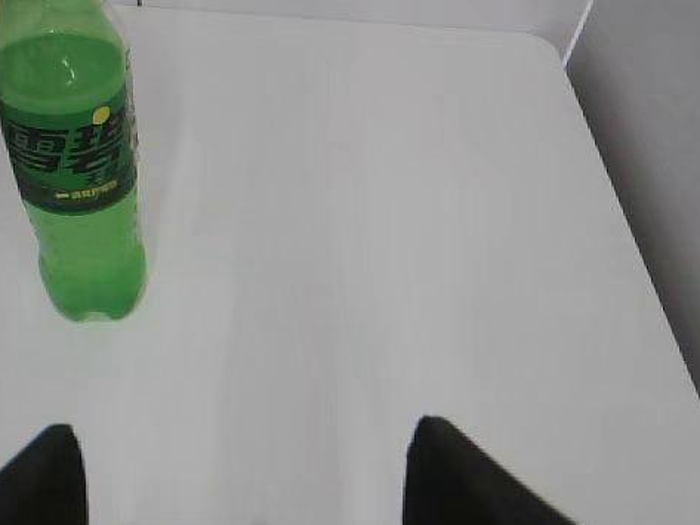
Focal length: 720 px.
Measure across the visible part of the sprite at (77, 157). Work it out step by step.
Physical size ≈ 5.4 cm
Edge pixels: (13, 164), (135, 151)
Size in pixels = √((135 - 13)² + (164 - 151)²) = 123 px
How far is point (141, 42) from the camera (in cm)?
59.5
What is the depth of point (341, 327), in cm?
42.3
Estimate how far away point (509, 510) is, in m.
0.09
